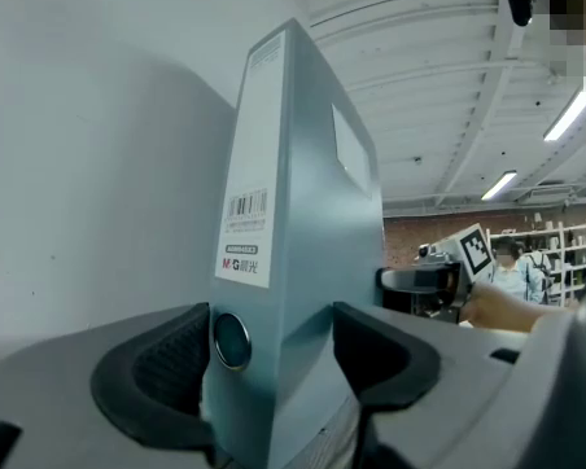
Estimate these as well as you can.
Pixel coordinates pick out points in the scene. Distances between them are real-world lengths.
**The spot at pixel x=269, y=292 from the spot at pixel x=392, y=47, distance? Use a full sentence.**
The 3D distance between the spot at pixel x=269, y=292 and the spot at pixel x=392, y=47 comes to 1895 millimetres.

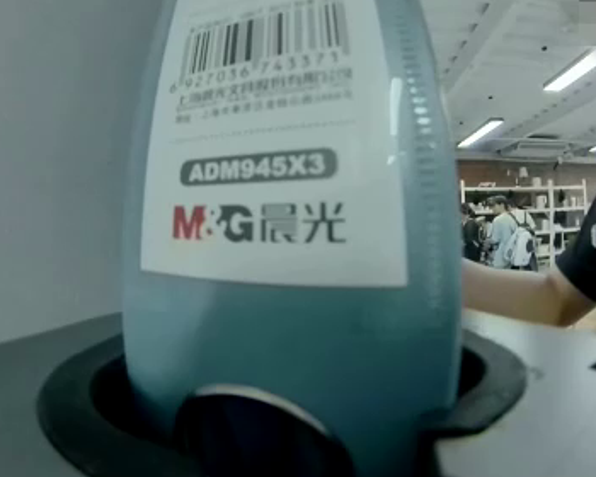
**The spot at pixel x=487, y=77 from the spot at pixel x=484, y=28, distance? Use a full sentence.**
The 3D distance between the spot at pixel x=487, y=77 and the spot at pixel x=484, y=28 comes to 1157 millimetres.

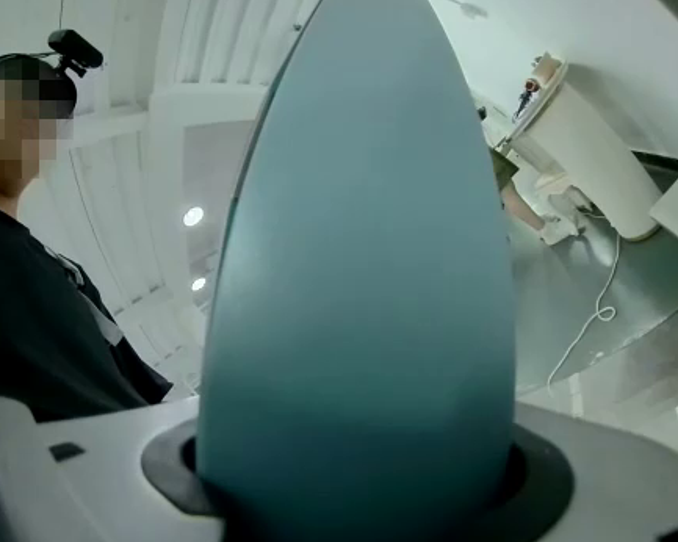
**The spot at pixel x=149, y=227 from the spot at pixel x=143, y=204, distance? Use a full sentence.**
The 3D distance between the spot at pixel x=149, y=227 and the spot at pixel x=143, y=204 comes to 289 millimetres.

